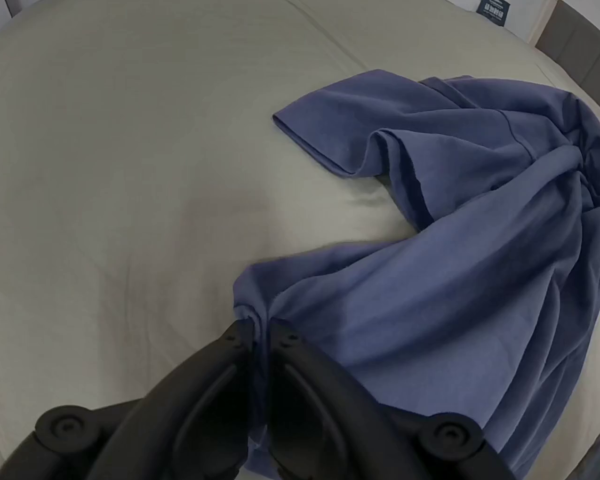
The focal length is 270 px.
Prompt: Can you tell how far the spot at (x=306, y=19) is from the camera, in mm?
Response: approx. 255 mm

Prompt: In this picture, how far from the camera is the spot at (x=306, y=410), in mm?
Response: approx. 69 mm

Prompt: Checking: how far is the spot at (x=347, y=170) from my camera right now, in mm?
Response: approx. 158 mm

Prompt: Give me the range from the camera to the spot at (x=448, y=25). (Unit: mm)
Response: approx. 375 mm

